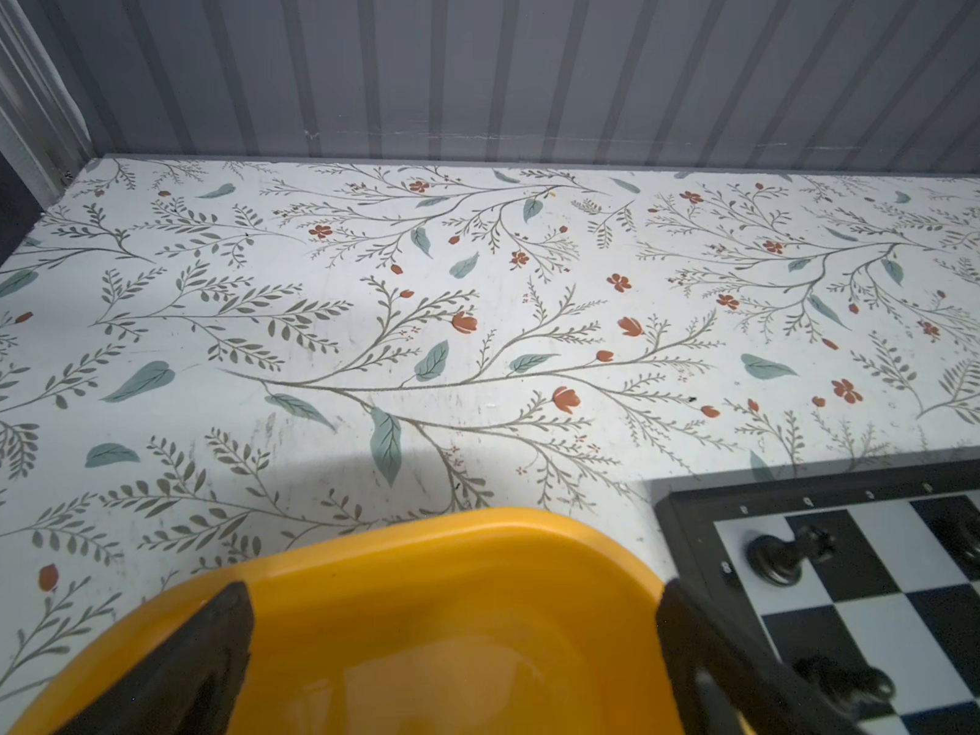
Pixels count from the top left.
<question>The board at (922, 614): how far above or below the gripper axis, as the wrist camera sees it? Give it in centimeters. Reply in plain English.</question>
<answer>Jog 6.3 cm down.</answer>
<question>To aim at the yellow plastic tray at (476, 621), where should the TCP go, across and up or down? Give it in centimeters. Reply in plain English.</question>
<answer>About 1.0 cm right and 6.1 cm down.</answer>
<question>Along the approach axis only, how far from the fingertips to the board? Give it in centimeters. Reply in plain English.</question>
<answer>3.8 cm forward.</answer>
